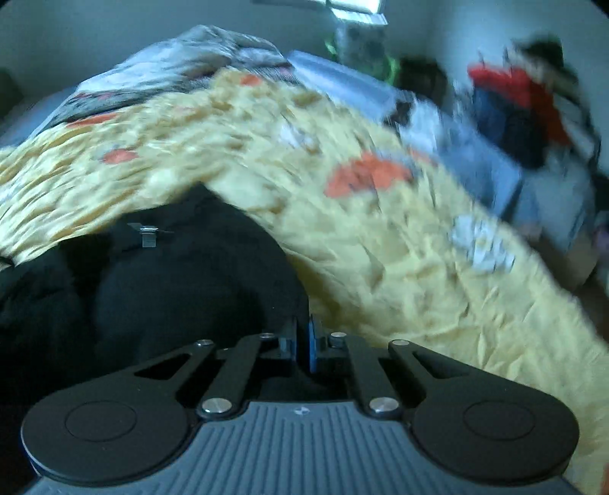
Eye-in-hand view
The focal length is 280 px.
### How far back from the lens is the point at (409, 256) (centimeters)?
Around 24.9 centimeters

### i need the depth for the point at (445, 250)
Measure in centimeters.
Around 26.2 centimeters

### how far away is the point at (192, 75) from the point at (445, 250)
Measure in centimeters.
Around 92.0 centimeters

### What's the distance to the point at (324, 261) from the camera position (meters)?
Around 0.229 meters

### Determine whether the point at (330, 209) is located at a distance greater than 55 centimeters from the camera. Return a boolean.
False

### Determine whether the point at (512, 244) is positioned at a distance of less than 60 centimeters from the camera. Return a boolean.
True

